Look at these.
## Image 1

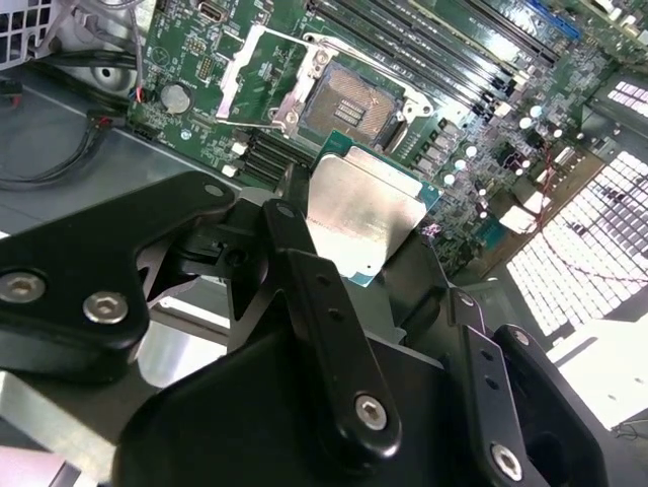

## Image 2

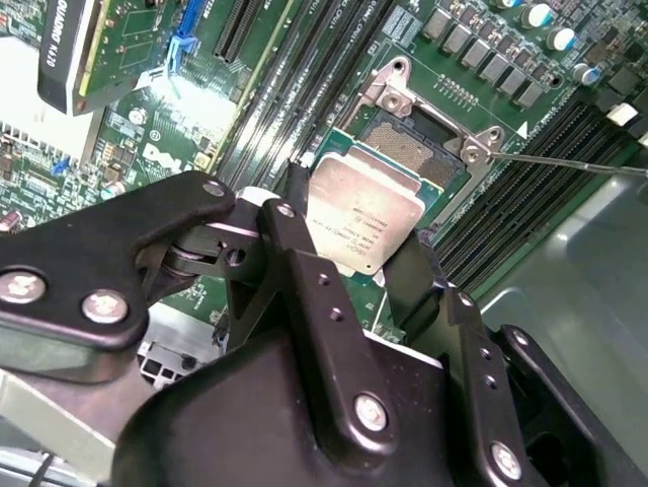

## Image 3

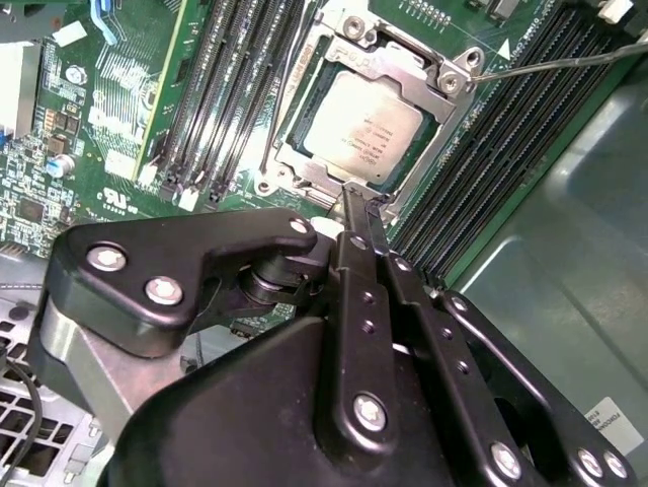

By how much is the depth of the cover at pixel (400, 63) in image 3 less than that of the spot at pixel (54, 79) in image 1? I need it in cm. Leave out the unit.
13.4
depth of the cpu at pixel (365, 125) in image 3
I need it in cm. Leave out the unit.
17.5
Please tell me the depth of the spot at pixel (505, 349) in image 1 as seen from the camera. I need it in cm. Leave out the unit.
10.8
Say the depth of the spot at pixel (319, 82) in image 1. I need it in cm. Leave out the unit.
27.3
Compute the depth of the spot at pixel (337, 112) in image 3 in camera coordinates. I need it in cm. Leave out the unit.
17.3
